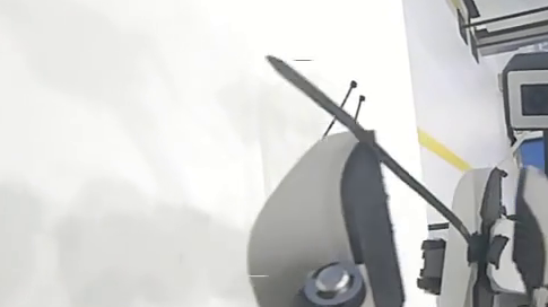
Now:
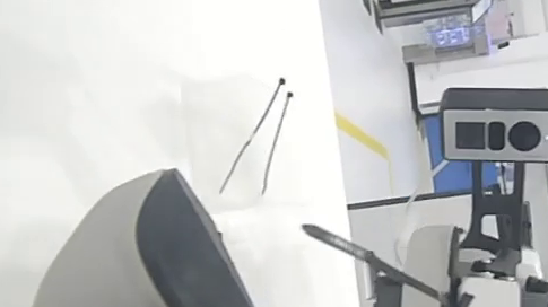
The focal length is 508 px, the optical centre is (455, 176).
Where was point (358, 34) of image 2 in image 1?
[453, 61]
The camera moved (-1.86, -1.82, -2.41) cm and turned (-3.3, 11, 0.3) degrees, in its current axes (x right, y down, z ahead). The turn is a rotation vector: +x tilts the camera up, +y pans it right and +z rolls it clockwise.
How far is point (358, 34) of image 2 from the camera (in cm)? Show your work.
In image 1: (453, 61)
Lens distortion: small
Without the rotation = (453, 61) rotated by (3.3, -11, -0.3) degrees = (353, 27)
Parallax in y = 27 - 34 = -7 px, too small to triangulate
Depth ≈ 332.0 cm
